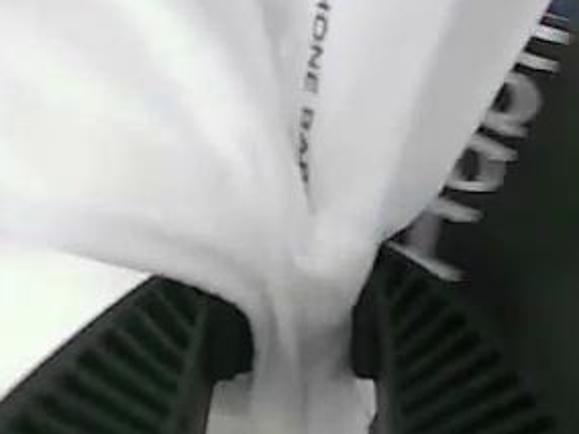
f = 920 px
depth from camera for the spot at pixel x=225, y=312
Give it in millimetres.
Answer: 124 millimetres
Along the viewing direction, how far away is the white shirt near x=94, y=92, in millimetres?
Answer: 127 millimetres
Checking: how far is the spot at pixel x=251, y=261 from the white shirt near x=94, y=92, in millimetres?
Answer: 32 millimetres
how far away is the spot at pixel x=392, y=127 from the camera in this shot
Give it in millimetres.
Answer: 130 millimetres
